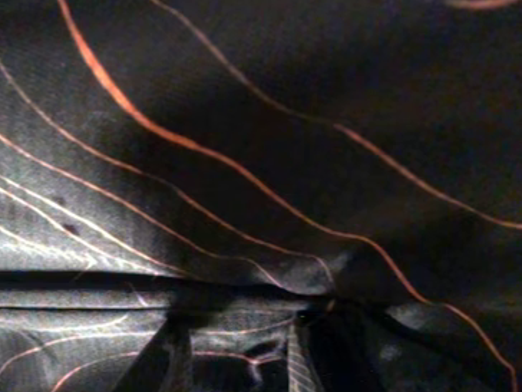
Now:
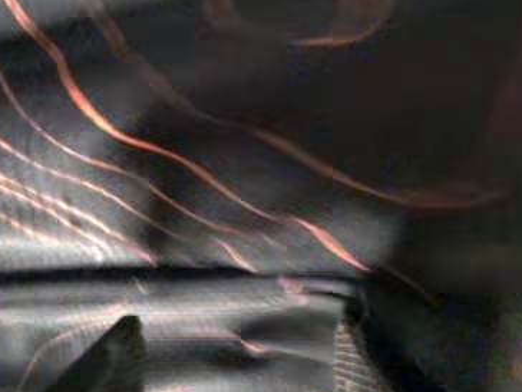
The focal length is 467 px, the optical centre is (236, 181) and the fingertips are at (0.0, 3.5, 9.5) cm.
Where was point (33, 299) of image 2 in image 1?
[8, 304]
